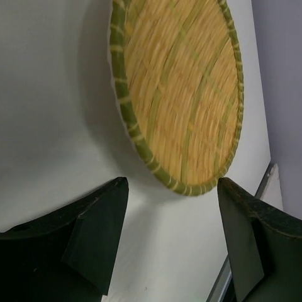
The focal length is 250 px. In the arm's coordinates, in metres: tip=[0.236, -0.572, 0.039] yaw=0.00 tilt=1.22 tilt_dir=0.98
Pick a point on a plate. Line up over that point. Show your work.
Plate: pixel (178, 95)
Where the gripper would land: (170, 181)
Error right in the picture ≈ 0.030 m
Error up in the picture ≈ 0.060 m
Picture right, in the arm's axes = (cos(yaw), sin(yaw)) = (cos(0.00), sin(0.00)) = (1.000, 0.000)
Picture up, in the arm's axes = (-sin(yaw), cos(yaw)) = (0.000, 1.000)
Move = error right * picture right + error up * picture up = 0.030 * (1.000, 0.000) + 0.060 * (0.000, 1.000) = (0.030, 0.060) m
New position = tip + move = (0.236, -0.572) + (0.030, 0.060) = (0.266, -0.512) m
Distance to move = sqrt(0.030^2 + 0.060^2) = 0.067 m
Lined up before the move (within 0.02 m)? 0.067 >= 0.02, so no
